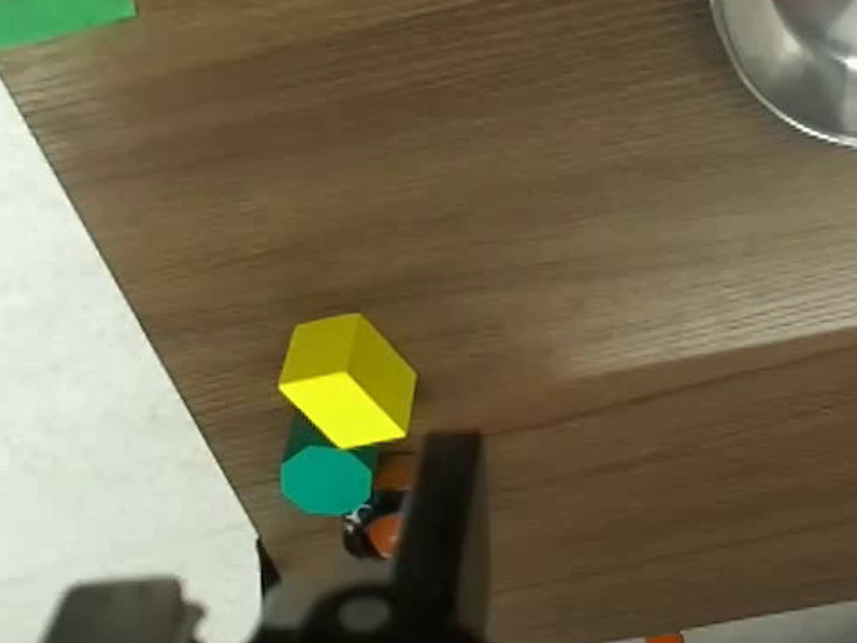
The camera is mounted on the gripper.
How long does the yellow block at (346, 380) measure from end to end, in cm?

6.2

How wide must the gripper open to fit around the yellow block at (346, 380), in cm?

4.3

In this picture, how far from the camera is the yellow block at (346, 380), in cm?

51.0

